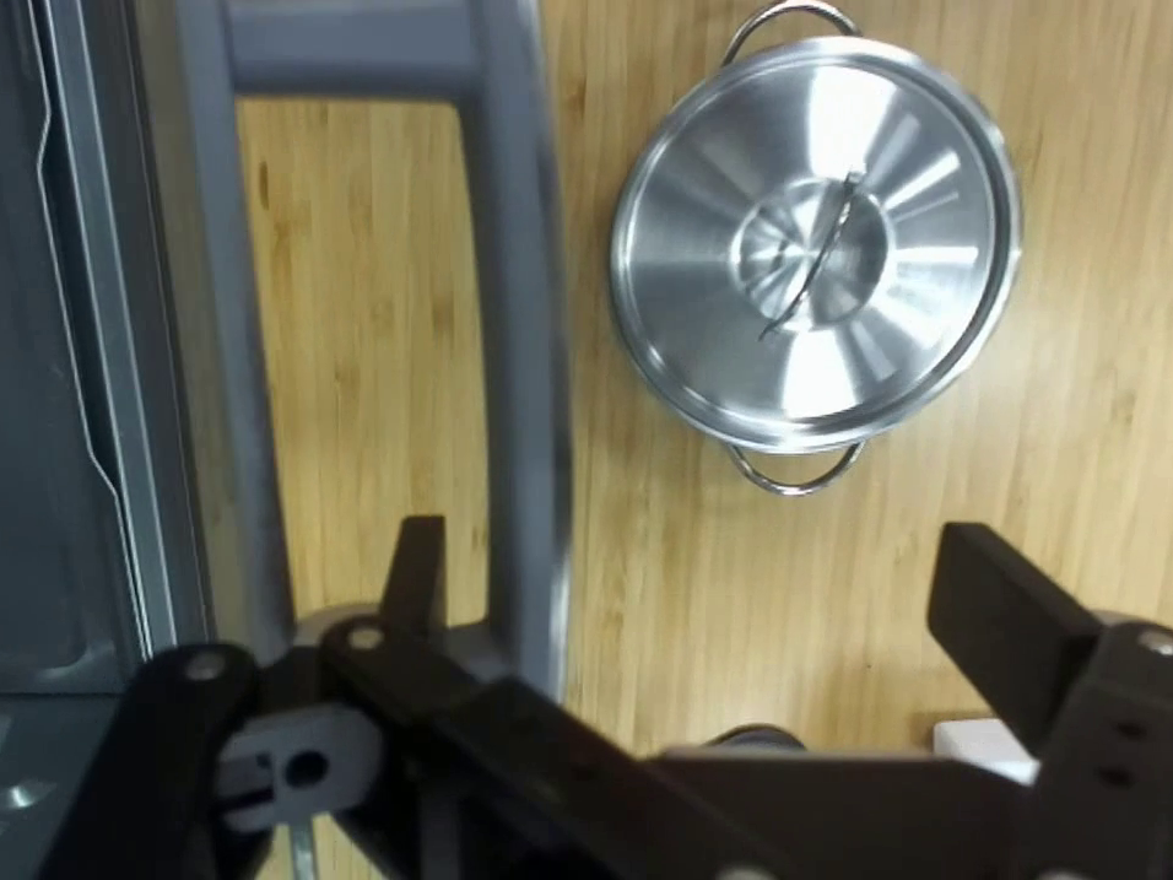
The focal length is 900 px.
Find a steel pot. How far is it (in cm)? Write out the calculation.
Pixel: (815, 239)
Edges: (678, 410), (951, 79)
Apparent size = √((951 - 678)² + (410 - 79)²) = 429 px
Physical size ≈ 12.2 cm
Distance from the camera = focal length × physical size / apparent size = 900 × 12.2 / 429 = 25.6 cm
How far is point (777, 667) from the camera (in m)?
0.366
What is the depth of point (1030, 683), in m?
0.132
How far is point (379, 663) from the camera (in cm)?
11.0
